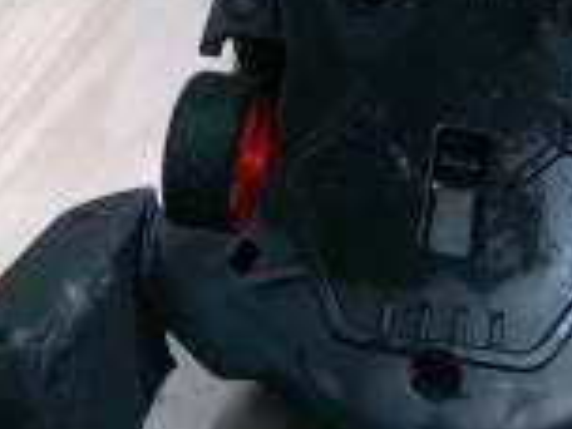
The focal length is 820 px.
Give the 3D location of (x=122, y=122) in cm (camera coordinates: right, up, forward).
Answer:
(-2.8, 1.6, 14.5)

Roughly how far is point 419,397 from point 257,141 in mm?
33

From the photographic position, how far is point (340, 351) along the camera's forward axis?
77 mm

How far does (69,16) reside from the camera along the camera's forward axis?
0.161 meters

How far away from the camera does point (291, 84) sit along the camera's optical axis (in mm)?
87

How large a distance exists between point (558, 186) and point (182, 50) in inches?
3.51

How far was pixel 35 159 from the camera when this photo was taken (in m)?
0.145

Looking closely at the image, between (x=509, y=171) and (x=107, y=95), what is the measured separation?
0.089 meters

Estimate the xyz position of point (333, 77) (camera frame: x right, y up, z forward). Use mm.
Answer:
(5, 15, 86)

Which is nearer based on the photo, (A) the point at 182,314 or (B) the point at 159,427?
(A) the point at 182,314

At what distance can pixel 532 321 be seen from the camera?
0.075 m

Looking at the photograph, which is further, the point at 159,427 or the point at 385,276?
the point at 159,427

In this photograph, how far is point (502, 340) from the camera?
7.4 centimetres

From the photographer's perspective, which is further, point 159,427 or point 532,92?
point 159,427

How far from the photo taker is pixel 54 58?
0.156 metres

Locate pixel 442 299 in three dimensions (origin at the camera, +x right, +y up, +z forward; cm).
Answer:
(1.5, -0.8, 7.6)

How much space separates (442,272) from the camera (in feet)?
0.253

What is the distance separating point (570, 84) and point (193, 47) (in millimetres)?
84

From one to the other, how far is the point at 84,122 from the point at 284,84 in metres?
0.069

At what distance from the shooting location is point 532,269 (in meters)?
0.076

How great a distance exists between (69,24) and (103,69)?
15 mm
